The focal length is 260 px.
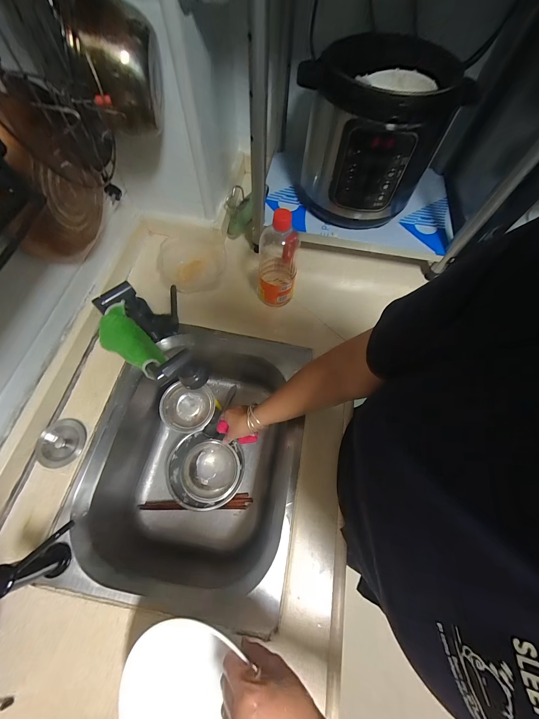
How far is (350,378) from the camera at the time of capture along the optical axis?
37.3 cm

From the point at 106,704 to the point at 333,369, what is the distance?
56.2cm

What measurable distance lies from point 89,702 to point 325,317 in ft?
2.550

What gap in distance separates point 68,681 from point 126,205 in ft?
3.059

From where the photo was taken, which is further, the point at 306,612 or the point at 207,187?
the point at 207,187

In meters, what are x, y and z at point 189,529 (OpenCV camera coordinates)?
(-0.183, 0.388, 0.604)

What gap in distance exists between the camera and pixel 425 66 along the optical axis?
58.1 cm

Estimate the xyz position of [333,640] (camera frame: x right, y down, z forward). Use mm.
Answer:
(95, 416, 392)

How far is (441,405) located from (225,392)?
1.848 feet

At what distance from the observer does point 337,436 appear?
1.613 ft

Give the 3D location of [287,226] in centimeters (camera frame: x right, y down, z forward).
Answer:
(3.2, -24.1, 47.9)

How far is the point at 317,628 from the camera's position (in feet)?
1.309

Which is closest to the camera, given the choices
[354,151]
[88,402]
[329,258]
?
[354,151]

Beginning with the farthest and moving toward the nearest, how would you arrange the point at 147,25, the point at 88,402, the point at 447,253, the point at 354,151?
1. the point at 447,253
2. the point at 88,402
3. the point at 354,151
4. the point at 147,25

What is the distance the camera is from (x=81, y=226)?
0.481 metres

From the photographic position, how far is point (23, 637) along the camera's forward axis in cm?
39.7

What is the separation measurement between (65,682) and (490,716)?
53.4 cm

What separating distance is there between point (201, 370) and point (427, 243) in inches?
24.58

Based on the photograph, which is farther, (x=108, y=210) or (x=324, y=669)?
(x=108, y=210)

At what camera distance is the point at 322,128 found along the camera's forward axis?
0.496m

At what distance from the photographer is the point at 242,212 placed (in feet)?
2.346

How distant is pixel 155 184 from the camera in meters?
0.647

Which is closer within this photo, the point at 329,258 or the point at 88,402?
the point at 88,402
